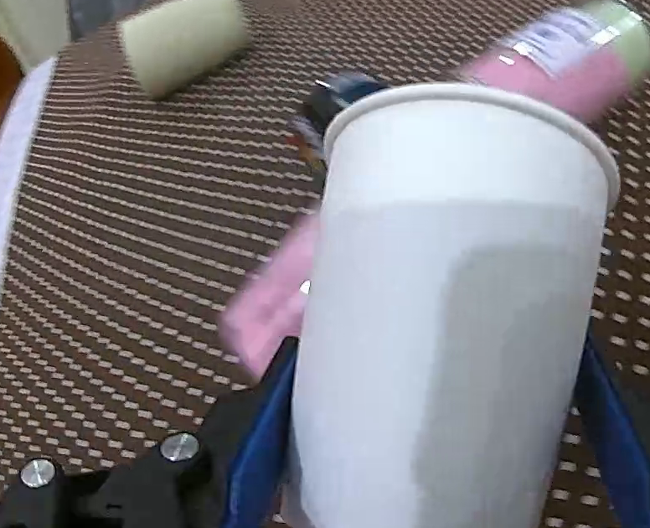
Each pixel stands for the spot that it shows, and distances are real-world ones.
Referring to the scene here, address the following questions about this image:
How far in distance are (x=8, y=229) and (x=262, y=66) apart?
0.274m

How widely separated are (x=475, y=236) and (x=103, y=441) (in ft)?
0.802

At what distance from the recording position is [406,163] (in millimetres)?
90

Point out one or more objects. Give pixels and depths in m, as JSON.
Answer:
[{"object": "white paper cup", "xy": [446, 323], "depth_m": 0.084}]

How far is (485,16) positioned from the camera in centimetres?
36.3

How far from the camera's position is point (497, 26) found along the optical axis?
1.150 ft

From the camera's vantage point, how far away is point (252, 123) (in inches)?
14.42

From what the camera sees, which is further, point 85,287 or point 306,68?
point 306,68

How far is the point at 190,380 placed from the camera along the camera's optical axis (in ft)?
0.836

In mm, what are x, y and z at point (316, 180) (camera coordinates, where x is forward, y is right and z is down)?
(308, -6, -50)

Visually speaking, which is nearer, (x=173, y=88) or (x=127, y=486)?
(x=127, y=486)

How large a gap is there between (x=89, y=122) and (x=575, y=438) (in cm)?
48.5

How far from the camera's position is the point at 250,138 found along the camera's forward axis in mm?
355

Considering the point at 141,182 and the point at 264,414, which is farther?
the point at 141,182

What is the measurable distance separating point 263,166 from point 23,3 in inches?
87.38

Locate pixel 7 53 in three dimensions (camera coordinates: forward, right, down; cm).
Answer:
(74.4, -59.6, -34.5)

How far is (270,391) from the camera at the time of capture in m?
0.099

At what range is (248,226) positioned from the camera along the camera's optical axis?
0.997 feet
